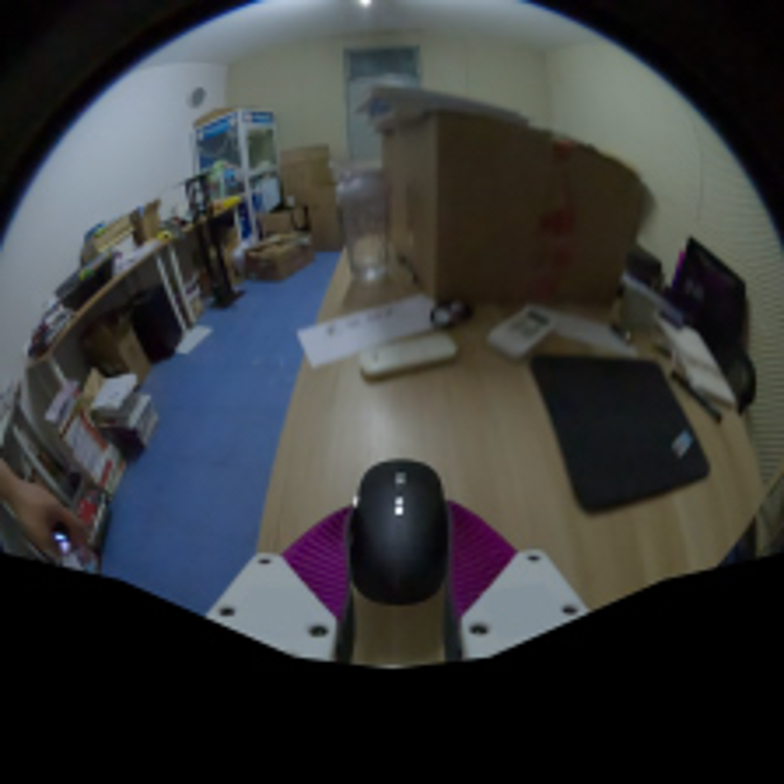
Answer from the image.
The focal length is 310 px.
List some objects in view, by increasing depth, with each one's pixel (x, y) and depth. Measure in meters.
1. black mouse pad: [624, 435]; 0.265 m
2. white power strip: [383, 362]; 0.354 m
3. cardboard box: [484, 208]; 0.356 m
4. white calculator: [530, 327]; 0.396 m
5. white paper sheet: [323, 344]; 0.405 m
6. clear glass vase: [362, 194]; 0.410 m
7. white paper sheet: [586, 330]; 0.430 m
8. cardboard box: [271, 260]; 2.216 m
9. cardboard box: [306, 173]; 2.324 m
10. cardboard box: [281, 222]; 2.509 m
11. cardboard box: [323, 218]; 2.620 m

